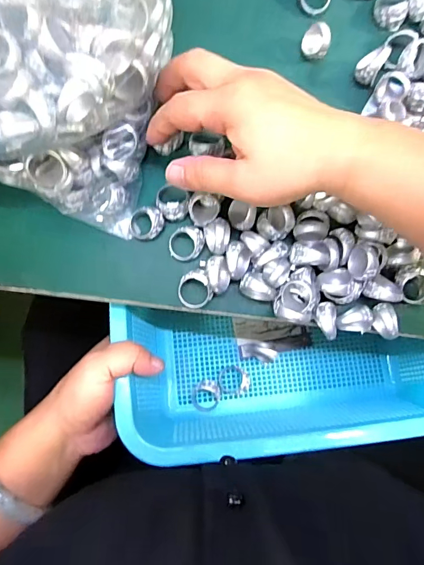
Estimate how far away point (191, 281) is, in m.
0.281
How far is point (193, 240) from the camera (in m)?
0.282
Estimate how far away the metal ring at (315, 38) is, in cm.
30.1
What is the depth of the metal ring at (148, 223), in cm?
28.9
